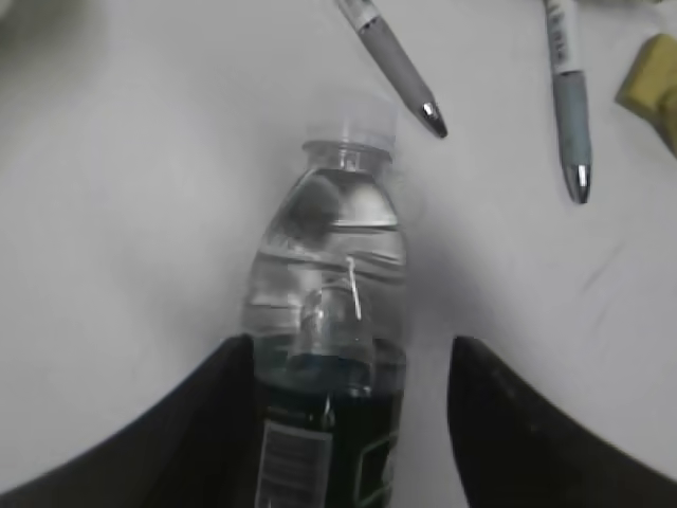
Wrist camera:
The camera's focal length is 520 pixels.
(1) Operator question: how far should I jog the arm left/right and up/down to center on the dull yellow eraser near (652, 76)?
Solution: 124 millimeters to the right, 59 millimeters up
(2) Could you tell me how far to the left or right the bottle near (325, 316) is from the fingers?
Solution: 7 millimeters to the left
(3) Which way and how far, on each of its three axes, should the hand travel to reach the pen near (363, 15)?
Solution: 6 millimeters to the right, 83 millimeters up, 131 millimeters forward
(4) Teleop check — nudging the hand 90 millimeters forward, would it still be short of the dull yellow eraser near (652, 76)?
Solution: yes
(5) Would the hand remain short of the bottle near (325, 316) following a 70 millimeters forward move along its axis?
Solution: no
